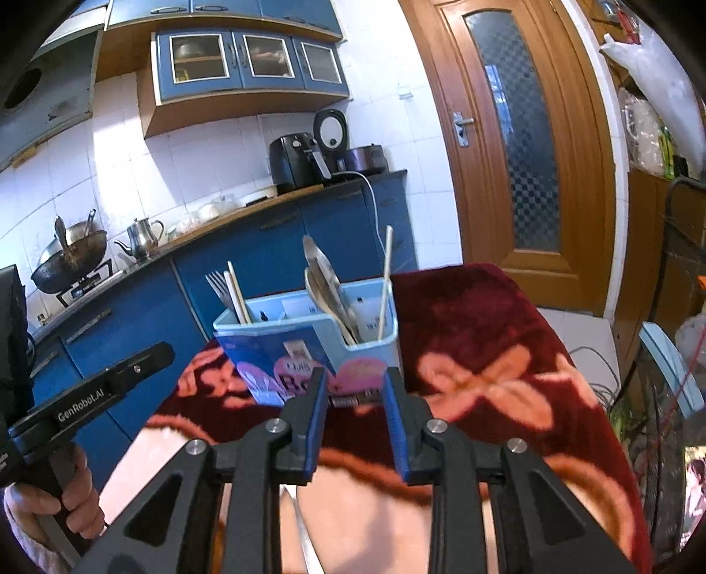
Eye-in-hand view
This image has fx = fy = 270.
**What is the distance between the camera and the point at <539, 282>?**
about 116.5 centimetres

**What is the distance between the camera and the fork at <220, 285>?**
about 30.4 centimetres

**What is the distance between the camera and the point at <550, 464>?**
about 14.7 centimetres

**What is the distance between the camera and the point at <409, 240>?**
about 149.9 centimetres

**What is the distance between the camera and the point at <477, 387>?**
about 26.9 centimetres

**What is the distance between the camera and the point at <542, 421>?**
about 18.5 centimetres

